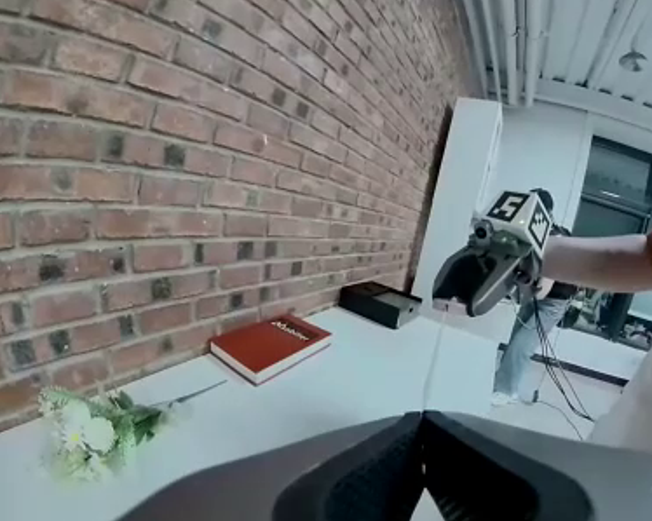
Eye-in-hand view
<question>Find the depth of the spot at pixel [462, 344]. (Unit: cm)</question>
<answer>The camera is 78.4 centimeters from the spot at pixel [462, 344].</answer>
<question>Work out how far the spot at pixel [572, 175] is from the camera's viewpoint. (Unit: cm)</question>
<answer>Estimated at 173.5 centimeters.</answer>
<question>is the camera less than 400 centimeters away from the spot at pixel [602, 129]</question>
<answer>yes</answer>
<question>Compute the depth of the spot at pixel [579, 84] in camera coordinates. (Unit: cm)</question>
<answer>Looks like 154.1 centimeters.</answer>
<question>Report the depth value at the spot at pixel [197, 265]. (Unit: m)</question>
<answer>Looks like 0.556 meters.</answer>
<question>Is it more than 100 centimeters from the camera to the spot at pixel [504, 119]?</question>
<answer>yes</answer>
